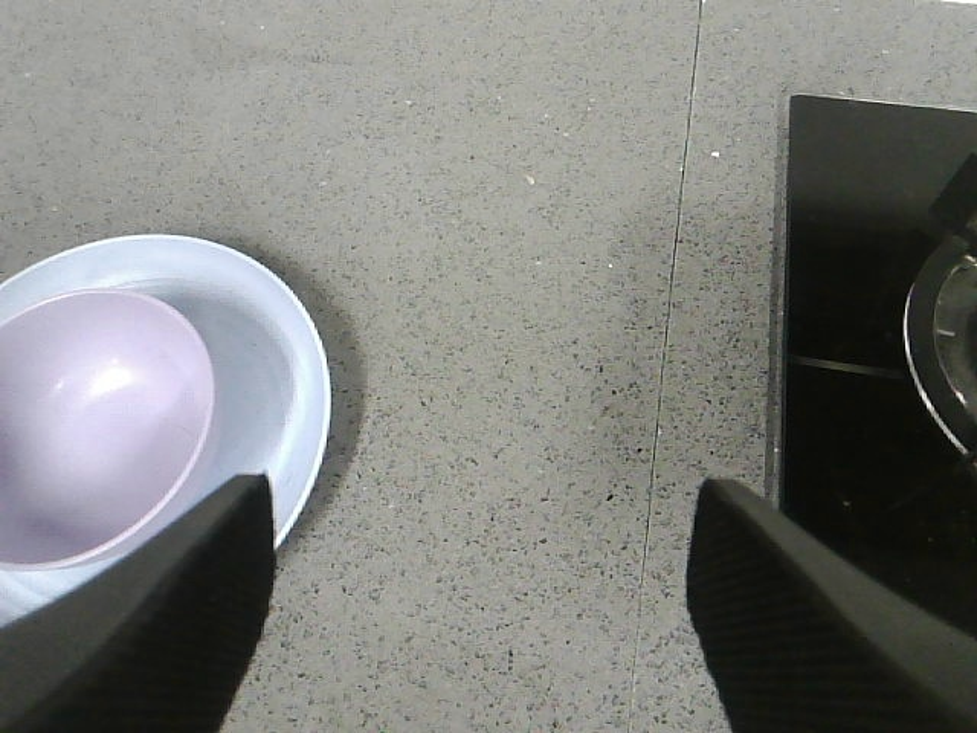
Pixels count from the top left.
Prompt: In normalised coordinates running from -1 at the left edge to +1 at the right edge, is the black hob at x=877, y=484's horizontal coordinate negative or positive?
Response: positive

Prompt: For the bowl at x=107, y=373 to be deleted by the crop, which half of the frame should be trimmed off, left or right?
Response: left

